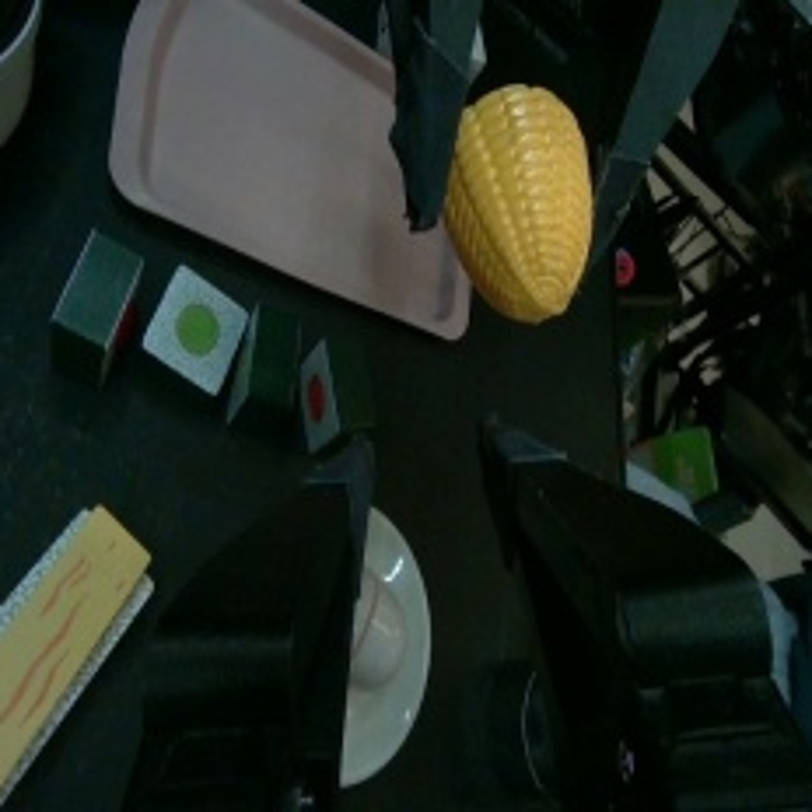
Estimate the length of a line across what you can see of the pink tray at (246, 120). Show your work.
Real size ~ 14.6 cm
Opposite edges: (259, 257), (357, 44)
Size in the image = sqrt((357 - 259)**2 + (257 - 44)**2) = 234 px
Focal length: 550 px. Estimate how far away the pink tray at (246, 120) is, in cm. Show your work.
Distance from the camera = focal length * real size / size in the image = 550 * 14.6 / 234 = 34.3 cm
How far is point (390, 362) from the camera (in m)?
0.327
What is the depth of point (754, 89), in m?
0.610
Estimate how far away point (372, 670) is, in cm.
23.9
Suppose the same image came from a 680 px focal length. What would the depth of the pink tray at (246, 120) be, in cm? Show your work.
Distance from the camera = focal length * real size / size in the image = 680 * 14.6 / 234 = 42.4 cm
